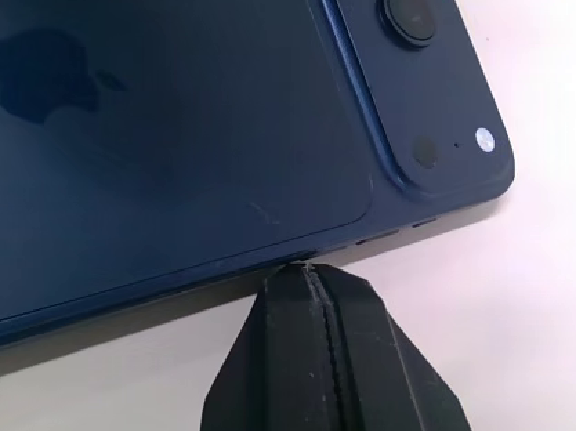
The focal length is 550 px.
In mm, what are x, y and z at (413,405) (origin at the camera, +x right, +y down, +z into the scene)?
(14, 22, 62)

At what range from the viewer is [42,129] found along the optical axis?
0.082 m

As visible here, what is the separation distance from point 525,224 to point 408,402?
4.06 inches

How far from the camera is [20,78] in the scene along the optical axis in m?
0.084

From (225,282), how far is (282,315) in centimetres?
2.6

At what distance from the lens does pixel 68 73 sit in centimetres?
8.7

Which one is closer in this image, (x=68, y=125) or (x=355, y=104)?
(x=68, y=125)

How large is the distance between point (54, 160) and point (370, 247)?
2.89 inches

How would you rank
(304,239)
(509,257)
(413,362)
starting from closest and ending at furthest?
(413,362)
(304,239)
(509,257)

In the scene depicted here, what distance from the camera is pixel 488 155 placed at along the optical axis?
0.429 ft

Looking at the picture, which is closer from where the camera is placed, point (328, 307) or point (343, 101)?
point (328, 307)

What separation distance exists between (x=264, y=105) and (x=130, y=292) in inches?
1.73

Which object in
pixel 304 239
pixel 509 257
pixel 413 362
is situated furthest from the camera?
pixel 509 257

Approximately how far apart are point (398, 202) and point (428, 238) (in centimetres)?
2.8

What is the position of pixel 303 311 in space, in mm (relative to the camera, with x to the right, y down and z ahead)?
(2, 13, 74)

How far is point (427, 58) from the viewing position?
130 millimetres

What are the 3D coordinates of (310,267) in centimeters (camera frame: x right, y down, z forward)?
(0.3, 0.8, 8.6)

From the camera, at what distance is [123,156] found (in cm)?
8.6

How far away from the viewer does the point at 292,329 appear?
70mm

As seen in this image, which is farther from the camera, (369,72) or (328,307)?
(369,72)

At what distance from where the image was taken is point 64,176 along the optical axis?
0.266ft

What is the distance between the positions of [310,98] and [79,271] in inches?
2.24

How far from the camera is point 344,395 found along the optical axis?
2.46 inches
